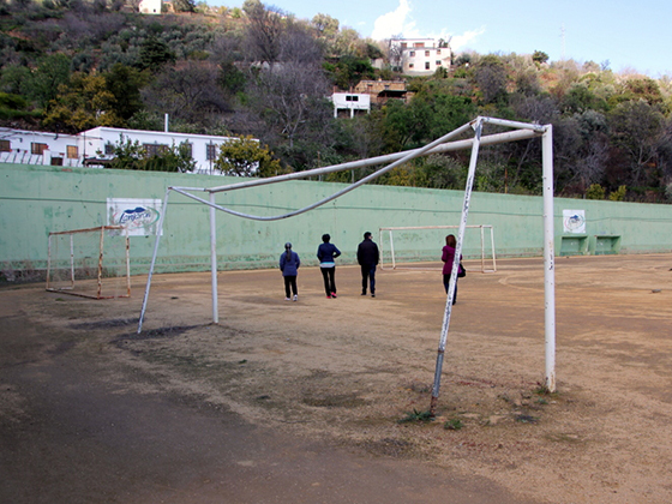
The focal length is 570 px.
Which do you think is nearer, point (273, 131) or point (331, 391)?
point (331, 391)

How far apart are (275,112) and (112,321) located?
48.4m

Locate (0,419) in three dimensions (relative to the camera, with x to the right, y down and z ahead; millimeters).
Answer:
(-3234, 1615, 5539)

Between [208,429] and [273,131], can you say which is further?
[273,131]

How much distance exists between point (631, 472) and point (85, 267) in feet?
70.0

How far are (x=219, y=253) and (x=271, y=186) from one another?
4.38 meters

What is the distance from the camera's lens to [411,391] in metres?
6.13

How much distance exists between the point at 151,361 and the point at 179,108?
183 feet

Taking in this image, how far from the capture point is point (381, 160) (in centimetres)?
669

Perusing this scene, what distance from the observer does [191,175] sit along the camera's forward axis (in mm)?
25414

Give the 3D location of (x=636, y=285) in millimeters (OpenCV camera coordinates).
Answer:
(9371, 1029, 17682)

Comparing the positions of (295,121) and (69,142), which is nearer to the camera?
(69,142)

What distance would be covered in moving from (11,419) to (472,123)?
5328mm

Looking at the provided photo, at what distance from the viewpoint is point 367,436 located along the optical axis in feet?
16.0

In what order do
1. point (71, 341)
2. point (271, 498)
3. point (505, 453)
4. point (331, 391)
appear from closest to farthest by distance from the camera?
point (271, 498) < point (505, 453) < point (331, 391) < point (71, 341)

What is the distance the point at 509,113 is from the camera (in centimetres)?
6386

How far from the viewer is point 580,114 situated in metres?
66.8

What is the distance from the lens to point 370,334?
31.4 feet

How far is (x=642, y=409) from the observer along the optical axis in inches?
214

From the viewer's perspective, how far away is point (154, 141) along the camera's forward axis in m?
41.0

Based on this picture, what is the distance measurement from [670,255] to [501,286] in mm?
29220

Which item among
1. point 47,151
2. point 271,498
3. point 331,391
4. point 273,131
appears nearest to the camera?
point 271,498

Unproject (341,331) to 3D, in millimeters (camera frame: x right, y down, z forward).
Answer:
(95, 1377, 9843)
